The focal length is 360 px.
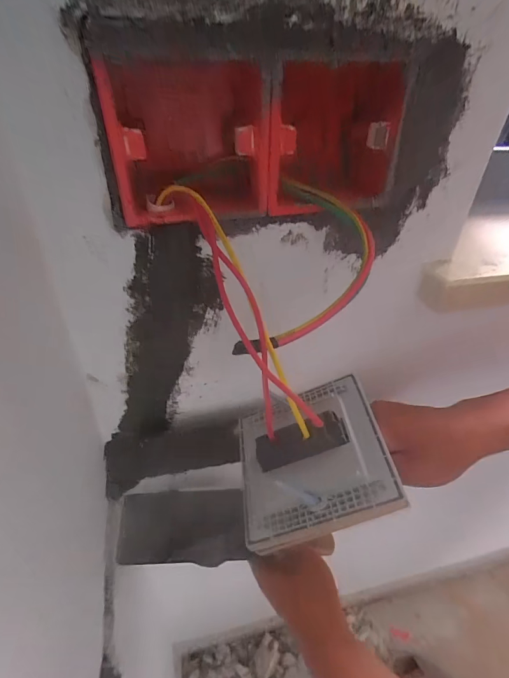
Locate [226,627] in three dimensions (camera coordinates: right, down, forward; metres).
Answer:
(-0.062, 0.651, 0.818)

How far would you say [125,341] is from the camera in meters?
0.27

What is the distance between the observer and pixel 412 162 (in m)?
0.24

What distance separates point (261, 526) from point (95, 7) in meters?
0.26

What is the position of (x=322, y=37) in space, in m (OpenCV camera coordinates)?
(0.035, -0.153, 0.185)

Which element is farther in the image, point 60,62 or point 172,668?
point 172,668

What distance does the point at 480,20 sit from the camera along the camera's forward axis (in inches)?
7.67

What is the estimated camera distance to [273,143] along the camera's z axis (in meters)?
0.20

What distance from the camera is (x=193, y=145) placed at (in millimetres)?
241

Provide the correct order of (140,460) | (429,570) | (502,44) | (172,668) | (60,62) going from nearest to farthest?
(60,62) < (502,44) < (140,460) < (172,668) < (429,570)

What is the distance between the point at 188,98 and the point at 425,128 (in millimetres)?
146

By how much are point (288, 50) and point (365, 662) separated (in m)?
0.42

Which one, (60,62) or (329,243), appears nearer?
(60,62)

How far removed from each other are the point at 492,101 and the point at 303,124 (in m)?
0.12

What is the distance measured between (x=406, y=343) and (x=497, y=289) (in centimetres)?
9.0

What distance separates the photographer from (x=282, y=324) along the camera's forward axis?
0.29 m

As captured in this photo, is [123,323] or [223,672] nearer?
[123,323]

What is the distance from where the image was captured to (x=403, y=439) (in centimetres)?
29.8

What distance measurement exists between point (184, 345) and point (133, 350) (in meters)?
0.04

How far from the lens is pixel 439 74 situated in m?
0.21

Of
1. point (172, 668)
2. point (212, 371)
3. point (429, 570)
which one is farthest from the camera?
point (429, 570)

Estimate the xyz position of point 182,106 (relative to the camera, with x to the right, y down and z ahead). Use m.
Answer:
(-0.042, -0.137, 0.214)

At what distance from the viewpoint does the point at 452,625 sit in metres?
0.85
